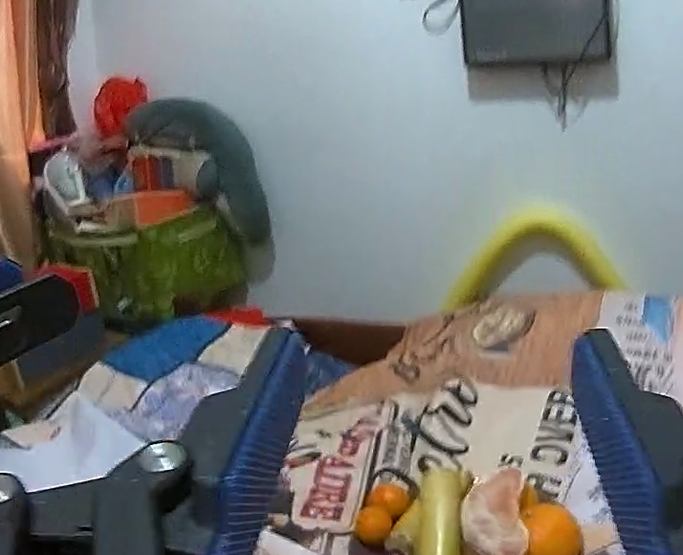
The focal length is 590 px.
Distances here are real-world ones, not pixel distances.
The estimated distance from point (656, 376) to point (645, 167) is 1.0 m.
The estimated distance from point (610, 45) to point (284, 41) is 1.0 m.
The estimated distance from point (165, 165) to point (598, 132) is 1.3 m.
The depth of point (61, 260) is 1.9 m.
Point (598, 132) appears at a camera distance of 1.4 m.
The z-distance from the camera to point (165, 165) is 1.9 m.
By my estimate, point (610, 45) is 1.3 m from the camera.
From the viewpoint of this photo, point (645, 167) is 1.4 m away.
